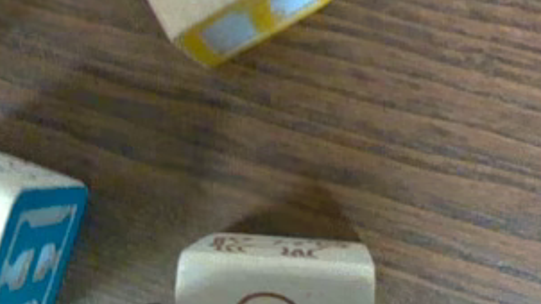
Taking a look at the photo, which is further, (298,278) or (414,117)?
(414,117)

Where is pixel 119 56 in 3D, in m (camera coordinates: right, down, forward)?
(-0.033, -0.021, 0.127)

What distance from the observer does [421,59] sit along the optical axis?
0.397 feet

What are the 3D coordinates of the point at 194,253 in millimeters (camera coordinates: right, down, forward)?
(-12, 16, 92)

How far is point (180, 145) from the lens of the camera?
0.12m

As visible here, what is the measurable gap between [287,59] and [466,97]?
38mm

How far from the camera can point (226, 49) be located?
11.7 centimetres

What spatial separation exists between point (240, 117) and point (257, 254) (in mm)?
41

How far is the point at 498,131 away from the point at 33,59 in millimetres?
102

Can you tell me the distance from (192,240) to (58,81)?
1.83 inches

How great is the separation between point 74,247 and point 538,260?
96 millimetres

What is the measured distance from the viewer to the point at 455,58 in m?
0.12

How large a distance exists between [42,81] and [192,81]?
3.4 cm

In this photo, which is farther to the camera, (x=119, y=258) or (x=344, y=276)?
(x=119, y=258)

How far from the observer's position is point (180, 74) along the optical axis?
0.13 meters

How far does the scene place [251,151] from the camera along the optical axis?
0.406ft

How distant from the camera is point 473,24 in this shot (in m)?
0.12

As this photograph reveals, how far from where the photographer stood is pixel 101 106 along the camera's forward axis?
5.00 inches

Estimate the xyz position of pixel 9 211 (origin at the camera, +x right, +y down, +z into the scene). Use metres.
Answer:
(-0.043, 0.010, 0.096)

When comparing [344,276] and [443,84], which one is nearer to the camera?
[344,276]

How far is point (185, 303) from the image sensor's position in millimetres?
90
